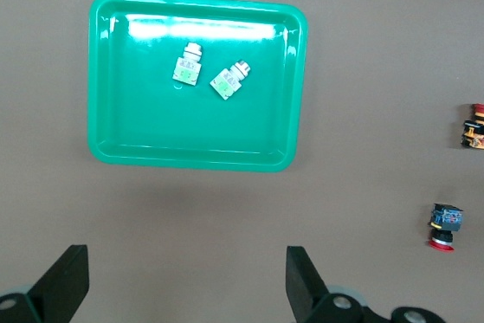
**Is the green tray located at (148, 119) right of the gripper or left of it?**
left

**Along the direction of approach, how far does the green tray lie ahead of the tips (cm)?**
40 cm

**quick one: wrist camera frame, up or down for the fingers to point at the green tray**
up

